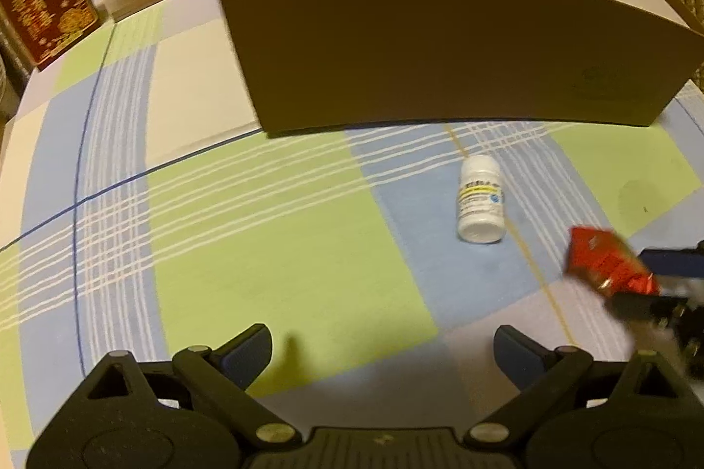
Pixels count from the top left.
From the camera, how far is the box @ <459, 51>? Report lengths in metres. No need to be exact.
approx. 0.19 metres
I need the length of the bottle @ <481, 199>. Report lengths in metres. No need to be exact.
approx. 0.05 metres
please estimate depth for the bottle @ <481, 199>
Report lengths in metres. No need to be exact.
approx. 0.20 metres
